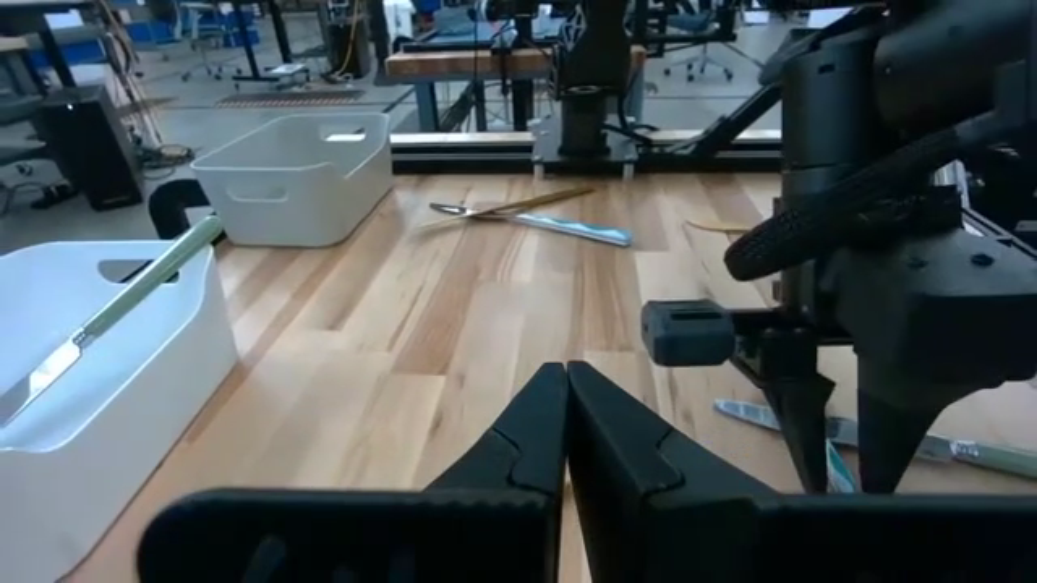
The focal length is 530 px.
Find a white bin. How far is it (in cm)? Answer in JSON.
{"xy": [294, 183], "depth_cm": 47.6}
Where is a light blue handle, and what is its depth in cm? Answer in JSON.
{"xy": [610, 235], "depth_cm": 48.7}
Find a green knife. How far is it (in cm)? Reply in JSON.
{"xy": [41, 373], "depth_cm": 29.2}
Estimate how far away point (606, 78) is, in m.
0.58
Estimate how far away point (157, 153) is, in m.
3.37
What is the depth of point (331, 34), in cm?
479.9
